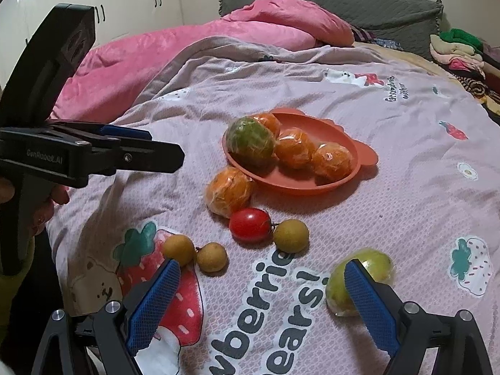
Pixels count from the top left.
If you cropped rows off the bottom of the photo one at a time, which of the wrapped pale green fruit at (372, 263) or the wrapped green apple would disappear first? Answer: the wrapped pale green fruit
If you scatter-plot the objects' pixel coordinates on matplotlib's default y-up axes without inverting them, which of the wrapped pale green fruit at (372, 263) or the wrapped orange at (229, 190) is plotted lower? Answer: the wrapped orange
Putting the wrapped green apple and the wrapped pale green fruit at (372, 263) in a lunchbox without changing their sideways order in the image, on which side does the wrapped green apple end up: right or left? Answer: left
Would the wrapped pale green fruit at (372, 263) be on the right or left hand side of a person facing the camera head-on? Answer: left
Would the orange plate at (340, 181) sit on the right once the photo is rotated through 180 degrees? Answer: no
